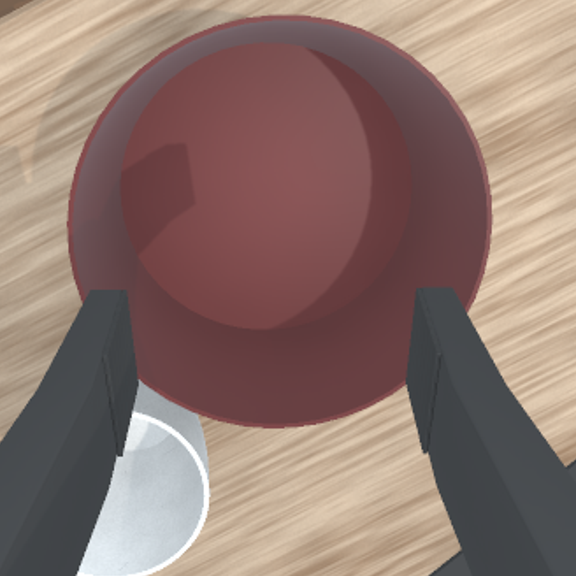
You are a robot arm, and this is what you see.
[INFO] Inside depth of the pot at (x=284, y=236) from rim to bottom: 54 mm
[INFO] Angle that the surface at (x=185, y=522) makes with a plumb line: 2 deg
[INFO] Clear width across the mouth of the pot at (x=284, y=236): 103 mm
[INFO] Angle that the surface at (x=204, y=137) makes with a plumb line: 90 deg
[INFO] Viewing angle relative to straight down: 20 deg
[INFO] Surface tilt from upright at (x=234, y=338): 7 deg
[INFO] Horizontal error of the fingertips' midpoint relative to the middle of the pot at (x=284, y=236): 8 mm
